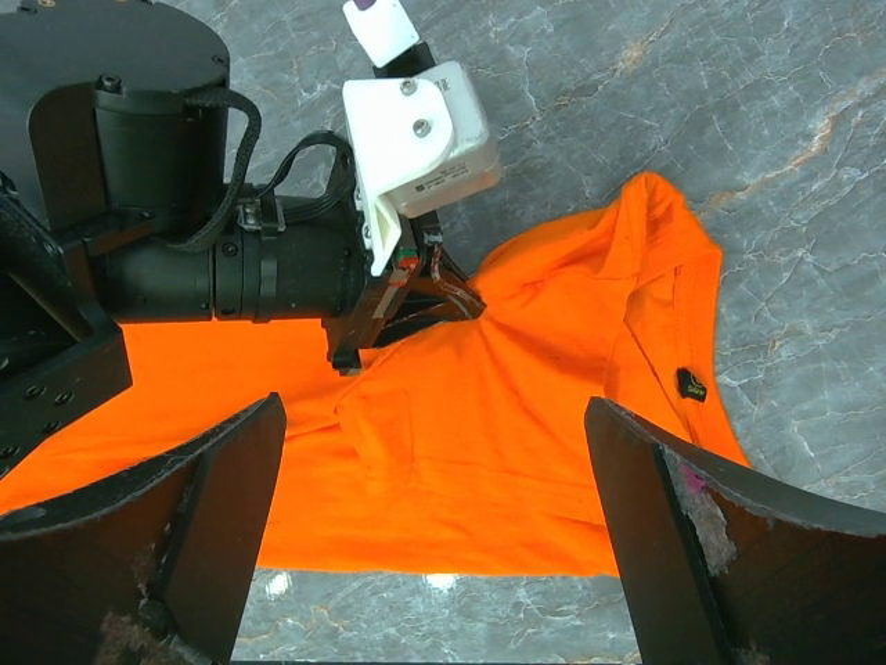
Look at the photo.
Question: How far must the jaws travel forward to reach the level of the orange cloth at (440, 460), in inches?
Answer: approximately 3.4 inches

Question: How far does the orange cloth at (440, 460) sit to either side of the jaws, in inches?
Answer: right by 0.1 inches

